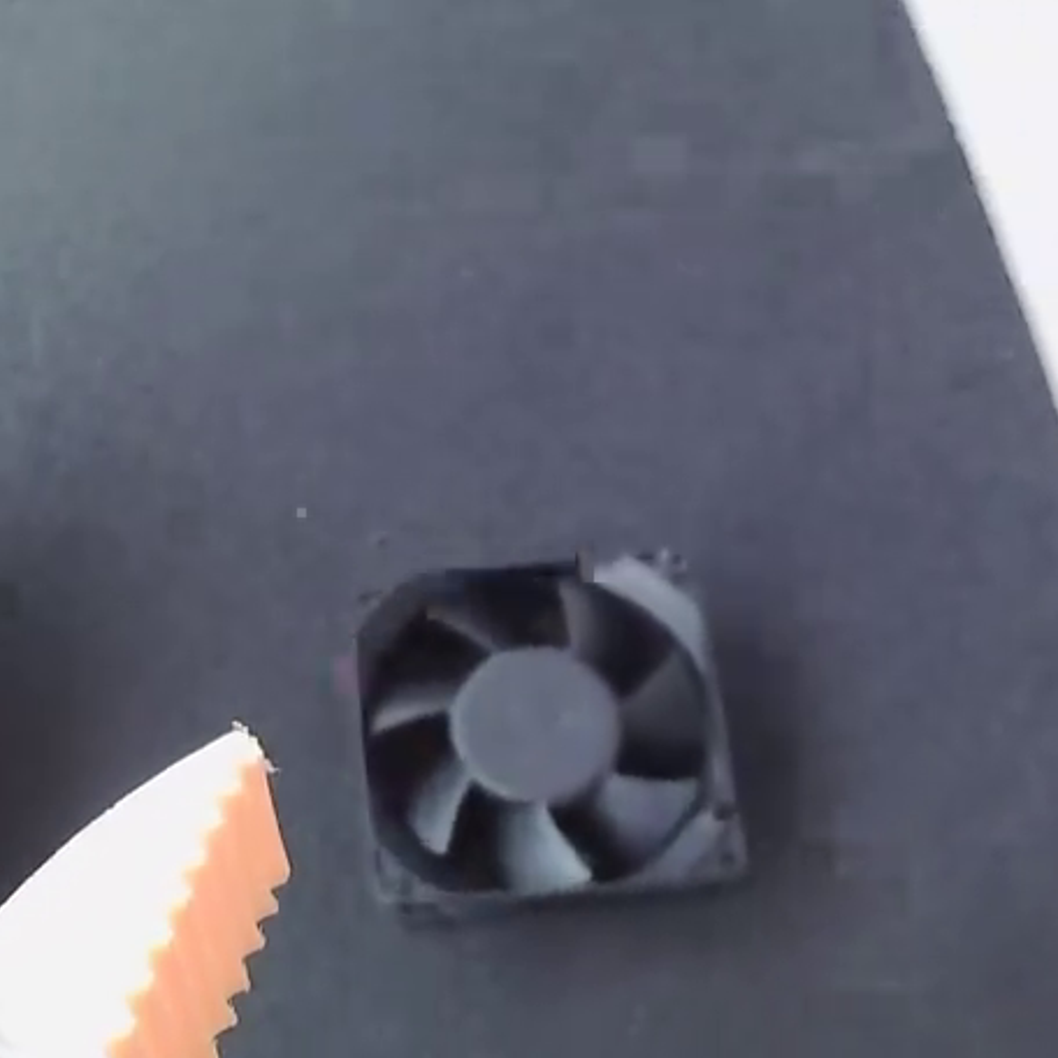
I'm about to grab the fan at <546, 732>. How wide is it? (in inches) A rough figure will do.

My estimate is 4 inches.

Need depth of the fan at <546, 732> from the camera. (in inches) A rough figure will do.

It's roughly 12 inches from the lens.

